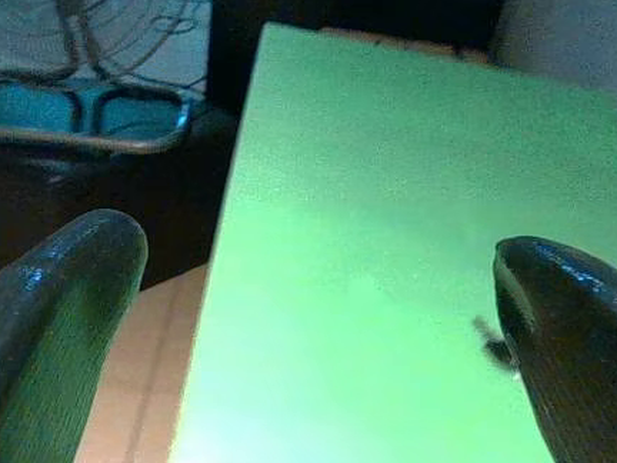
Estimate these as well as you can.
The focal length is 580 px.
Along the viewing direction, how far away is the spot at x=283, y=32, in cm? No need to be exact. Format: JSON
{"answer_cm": 69}
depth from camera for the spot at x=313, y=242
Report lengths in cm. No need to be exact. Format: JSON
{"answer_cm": 42}
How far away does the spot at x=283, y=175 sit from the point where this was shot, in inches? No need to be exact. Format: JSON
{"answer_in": 19}
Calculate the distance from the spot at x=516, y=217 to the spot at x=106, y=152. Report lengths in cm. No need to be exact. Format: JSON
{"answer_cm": 59}
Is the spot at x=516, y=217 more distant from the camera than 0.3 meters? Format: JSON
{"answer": true}
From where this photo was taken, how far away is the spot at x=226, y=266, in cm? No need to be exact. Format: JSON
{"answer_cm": 38}
